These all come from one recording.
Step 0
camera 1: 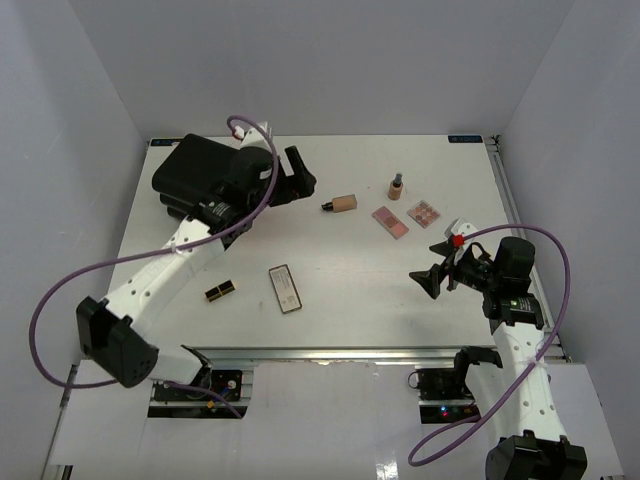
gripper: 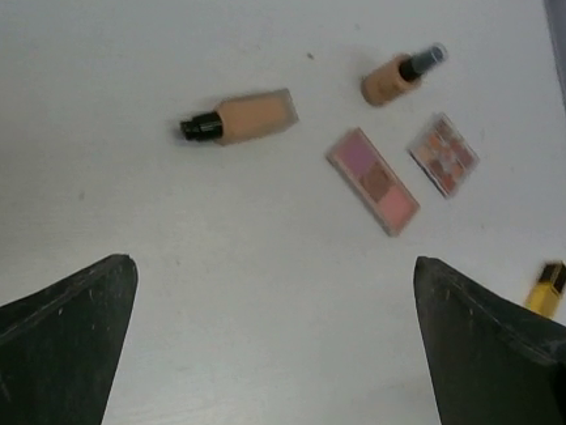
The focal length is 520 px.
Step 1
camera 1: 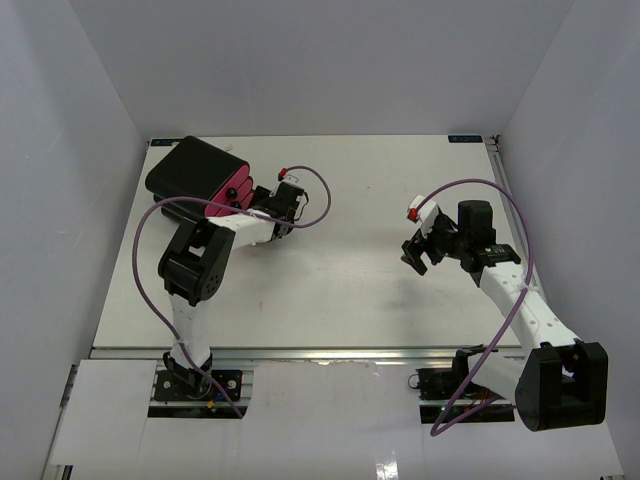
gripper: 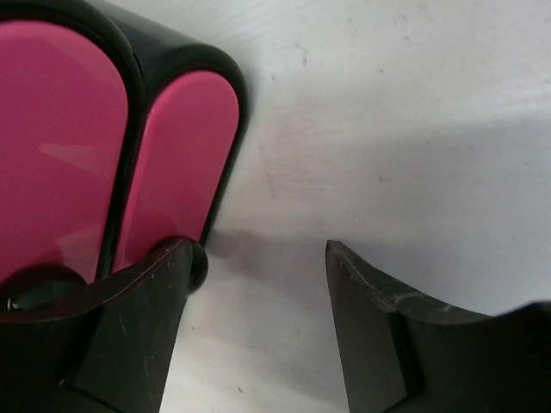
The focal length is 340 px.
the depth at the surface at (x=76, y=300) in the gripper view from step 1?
Approximately 81 mm

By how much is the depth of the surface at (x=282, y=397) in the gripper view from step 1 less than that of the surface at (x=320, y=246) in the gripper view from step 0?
296 mm

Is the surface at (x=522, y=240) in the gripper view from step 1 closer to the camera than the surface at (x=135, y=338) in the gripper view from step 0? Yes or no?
Yes

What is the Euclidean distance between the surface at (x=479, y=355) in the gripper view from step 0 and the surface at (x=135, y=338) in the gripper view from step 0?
Approximately 335 mm

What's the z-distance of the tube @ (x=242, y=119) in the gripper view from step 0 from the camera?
Approximately 425 mm

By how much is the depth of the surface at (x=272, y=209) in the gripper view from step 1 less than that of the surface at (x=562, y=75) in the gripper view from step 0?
546 mm

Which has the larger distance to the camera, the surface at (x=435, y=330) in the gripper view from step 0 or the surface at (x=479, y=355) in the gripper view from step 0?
The surface at (x=435, y=330) in the gripper view from step 0

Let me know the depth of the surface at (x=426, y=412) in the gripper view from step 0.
Approximately 496 mm

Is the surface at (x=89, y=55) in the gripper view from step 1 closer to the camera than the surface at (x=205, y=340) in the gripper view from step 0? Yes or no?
Yes

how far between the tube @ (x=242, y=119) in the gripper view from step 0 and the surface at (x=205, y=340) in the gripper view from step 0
Approximately 182 mm

